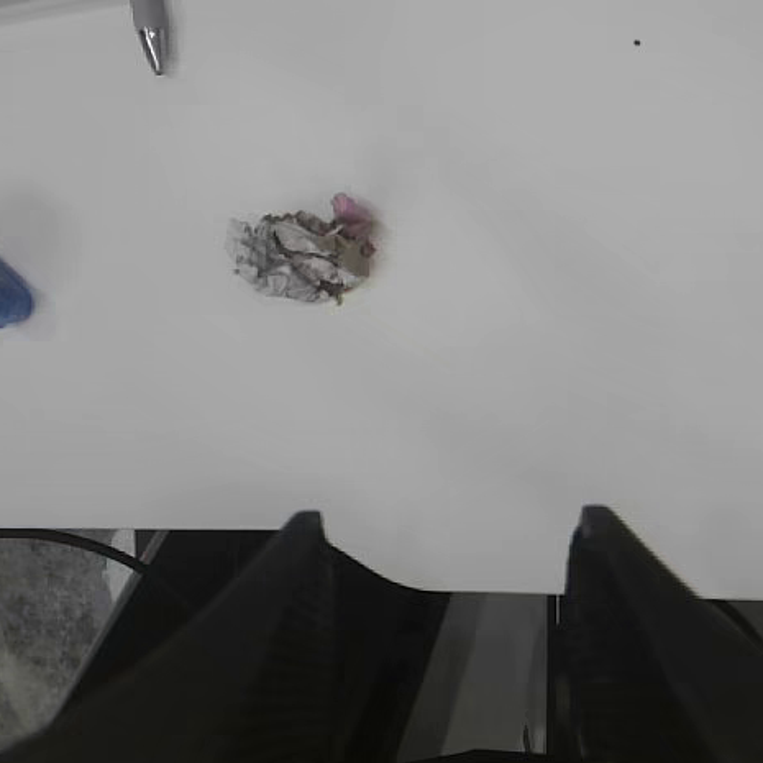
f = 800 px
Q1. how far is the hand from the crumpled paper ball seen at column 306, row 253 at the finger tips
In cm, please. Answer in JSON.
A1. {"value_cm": 19.8}

